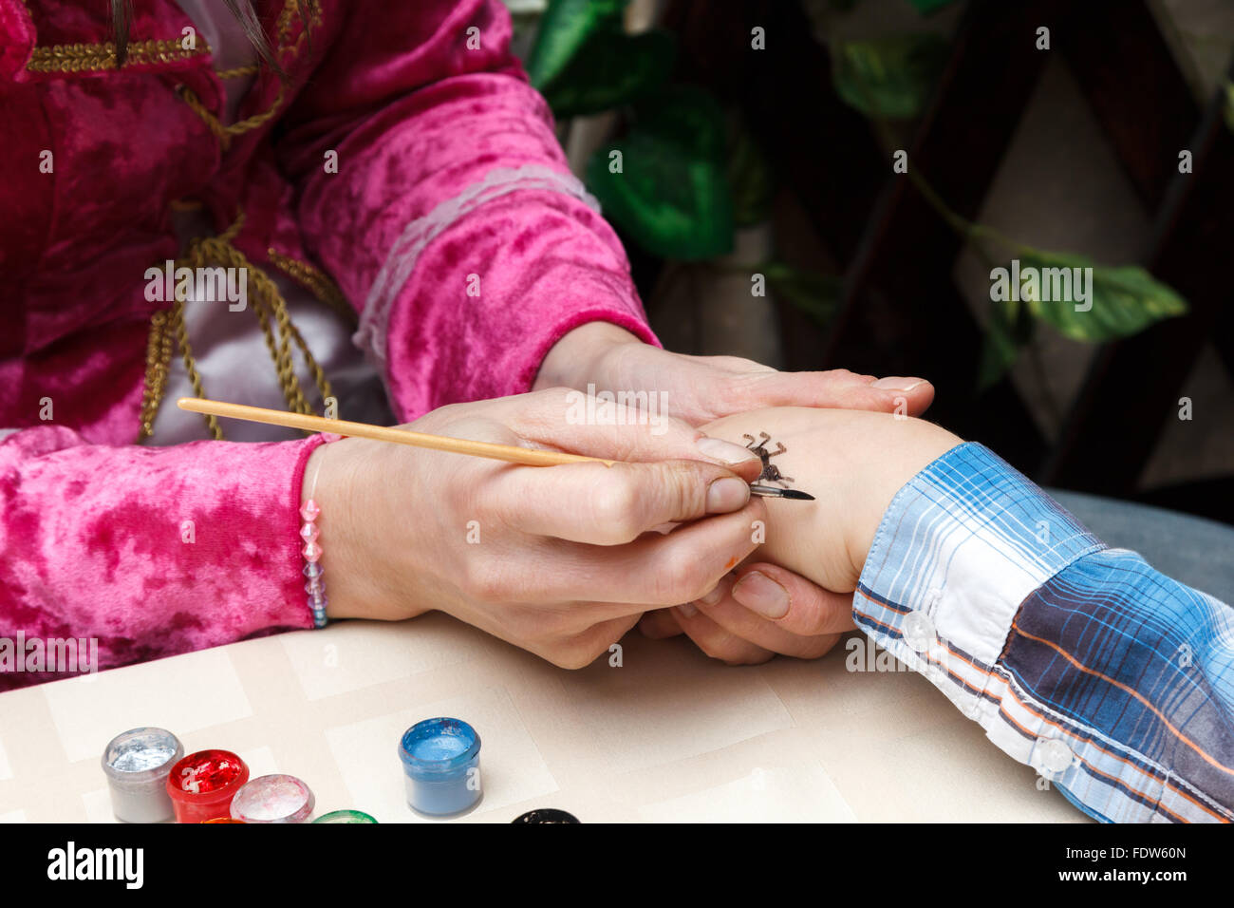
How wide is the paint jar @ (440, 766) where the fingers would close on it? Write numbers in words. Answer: Three centimetres
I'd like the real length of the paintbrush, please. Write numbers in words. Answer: Twenty centimetres
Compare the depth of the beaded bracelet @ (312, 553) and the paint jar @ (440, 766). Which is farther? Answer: The beaded bracelet
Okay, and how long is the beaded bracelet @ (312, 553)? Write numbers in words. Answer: Seven centimetres
